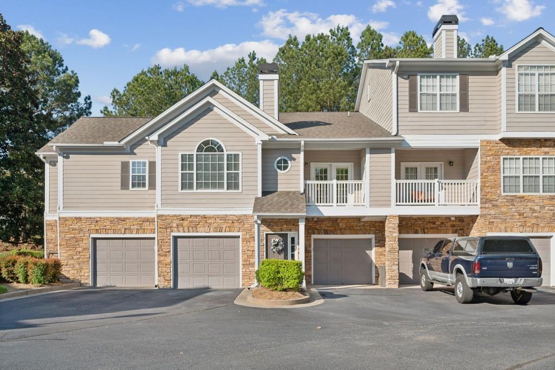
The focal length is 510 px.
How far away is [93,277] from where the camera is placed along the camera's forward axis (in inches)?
797

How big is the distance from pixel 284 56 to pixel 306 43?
2.05m

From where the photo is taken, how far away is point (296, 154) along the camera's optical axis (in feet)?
65.1

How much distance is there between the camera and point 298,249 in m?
19.5

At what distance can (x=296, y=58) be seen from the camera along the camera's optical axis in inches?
1602

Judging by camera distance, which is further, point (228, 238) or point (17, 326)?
point (228, 238)

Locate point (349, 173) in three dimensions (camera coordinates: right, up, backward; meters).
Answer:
(2.98, 0.46, -21.38)

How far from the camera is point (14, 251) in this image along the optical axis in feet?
88.7

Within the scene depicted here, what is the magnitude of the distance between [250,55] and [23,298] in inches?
1205

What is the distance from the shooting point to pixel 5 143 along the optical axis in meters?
29.9

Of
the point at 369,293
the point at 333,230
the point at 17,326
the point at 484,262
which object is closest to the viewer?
the point at 17,326

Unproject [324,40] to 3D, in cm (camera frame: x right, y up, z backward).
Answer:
(367, 1128, -4034)

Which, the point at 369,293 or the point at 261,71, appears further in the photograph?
the point at 261,71

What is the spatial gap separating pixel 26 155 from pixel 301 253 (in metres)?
19.5

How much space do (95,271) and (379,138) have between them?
12189 millimetres

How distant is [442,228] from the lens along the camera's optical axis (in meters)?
20.6

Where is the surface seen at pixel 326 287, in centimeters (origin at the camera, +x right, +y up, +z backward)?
(185, -388, -1945)

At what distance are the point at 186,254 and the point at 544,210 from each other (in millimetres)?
13508

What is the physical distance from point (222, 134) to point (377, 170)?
601cm

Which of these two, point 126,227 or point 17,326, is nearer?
point 17,326

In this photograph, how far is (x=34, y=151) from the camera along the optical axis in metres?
30.7

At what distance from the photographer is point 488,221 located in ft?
62.6

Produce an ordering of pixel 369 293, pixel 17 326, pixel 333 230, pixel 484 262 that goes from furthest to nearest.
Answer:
1. pixel 333 230
2. pixel 369 293
3. pixel 484 262
4. pixel 17 326
